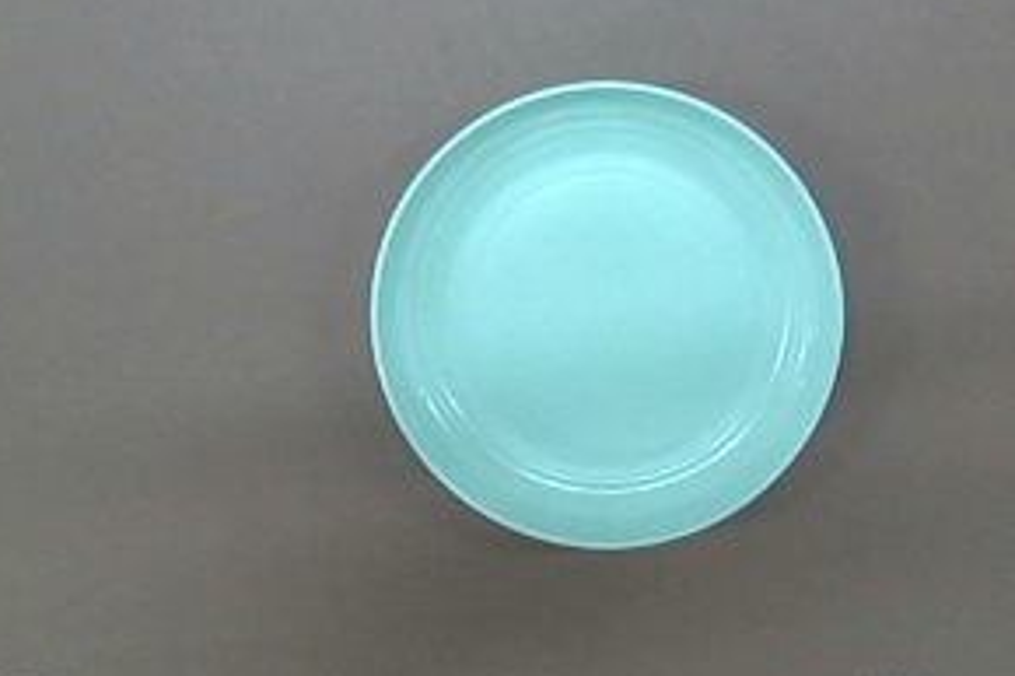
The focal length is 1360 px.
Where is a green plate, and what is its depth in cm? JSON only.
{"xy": [607, 299], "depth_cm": 58.9}
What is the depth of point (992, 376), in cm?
59.3
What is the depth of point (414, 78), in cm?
58.7
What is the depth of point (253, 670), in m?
0.610
